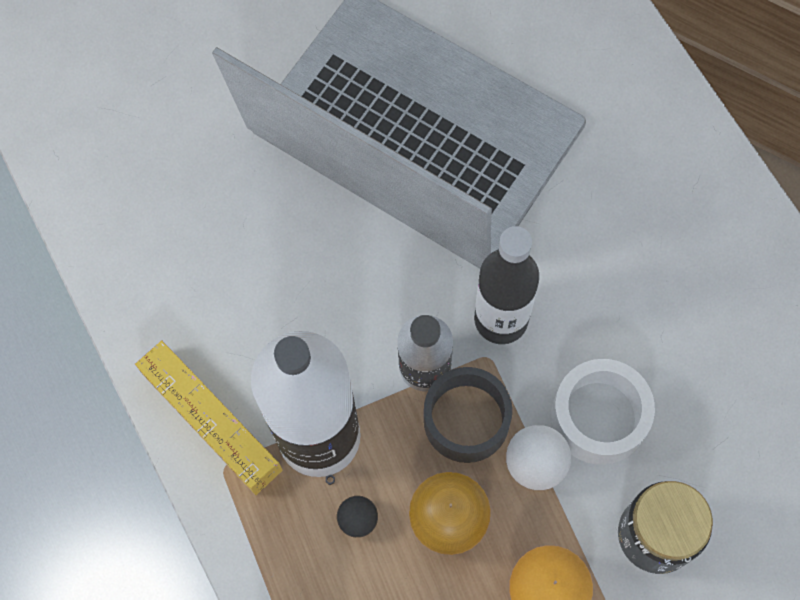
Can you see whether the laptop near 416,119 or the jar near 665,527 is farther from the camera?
The laptop is further away.

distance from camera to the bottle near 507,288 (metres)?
That's 1.26 m.

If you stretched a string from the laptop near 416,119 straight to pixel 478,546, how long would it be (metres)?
It's about 0.49 m.

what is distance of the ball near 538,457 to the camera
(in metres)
Close to 1.30 m.

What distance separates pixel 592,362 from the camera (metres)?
It's 1.36 m away.

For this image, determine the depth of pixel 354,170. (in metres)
It's 1.38 m away.

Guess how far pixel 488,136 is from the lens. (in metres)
Looks like 1.48 m.

